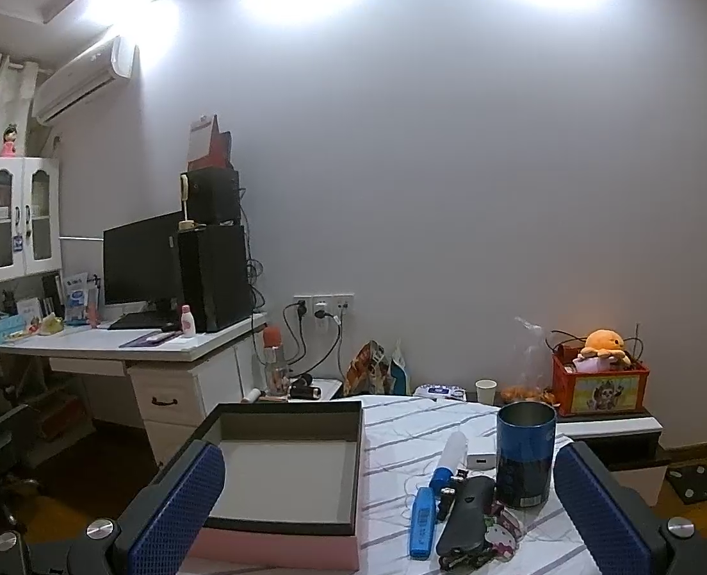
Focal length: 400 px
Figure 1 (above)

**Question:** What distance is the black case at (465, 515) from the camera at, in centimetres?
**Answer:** ~33 cm

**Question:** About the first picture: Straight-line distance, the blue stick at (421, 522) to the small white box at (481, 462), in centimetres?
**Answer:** ~14 cm

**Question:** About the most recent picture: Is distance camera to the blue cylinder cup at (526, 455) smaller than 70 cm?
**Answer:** yep

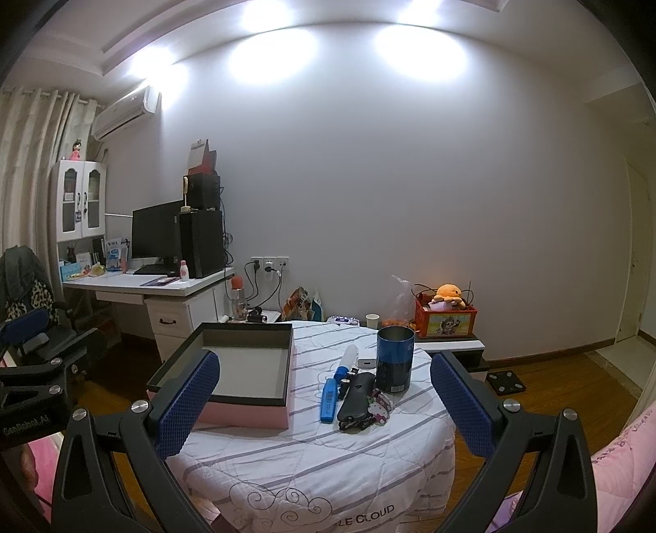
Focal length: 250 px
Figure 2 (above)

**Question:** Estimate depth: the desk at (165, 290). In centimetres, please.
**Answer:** ~104 cm

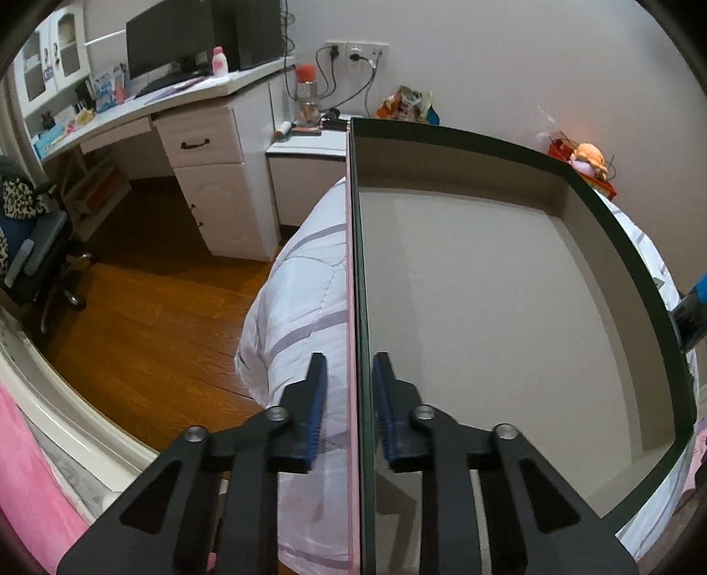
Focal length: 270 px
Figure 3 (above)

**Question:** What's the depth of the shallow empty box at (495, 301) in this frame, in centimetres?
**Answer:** ~15 cm

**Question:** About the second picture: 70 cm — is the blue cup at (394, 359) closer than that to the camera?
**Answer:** yep

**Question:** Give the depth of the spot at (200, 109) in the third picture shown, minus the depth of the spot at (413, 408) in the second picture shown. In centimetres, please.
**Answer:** 18 cm

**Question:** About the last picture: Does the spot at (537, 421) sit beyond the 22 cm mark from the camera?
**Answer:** nope

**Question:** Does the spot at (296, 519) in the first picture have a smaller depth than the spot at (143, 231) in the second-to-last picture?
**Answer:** yep

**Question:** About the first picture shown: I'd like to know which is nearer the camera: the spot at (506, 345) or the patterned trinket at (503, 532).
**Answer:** the patterned trinket at (503, 532)

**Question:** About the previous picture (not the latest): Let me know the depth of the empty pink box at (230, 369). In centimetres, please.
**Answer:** ~47 cm

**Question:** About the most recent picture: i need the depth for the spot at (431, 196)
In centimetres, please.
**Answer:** ~22 cm

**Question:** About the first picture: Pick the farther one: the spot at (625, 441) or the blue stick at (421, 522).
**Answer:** the spot at (625, 441)

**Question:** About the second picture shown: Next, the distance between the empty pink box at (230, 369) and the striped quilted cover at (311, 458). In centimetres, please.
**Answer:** ~28 cm

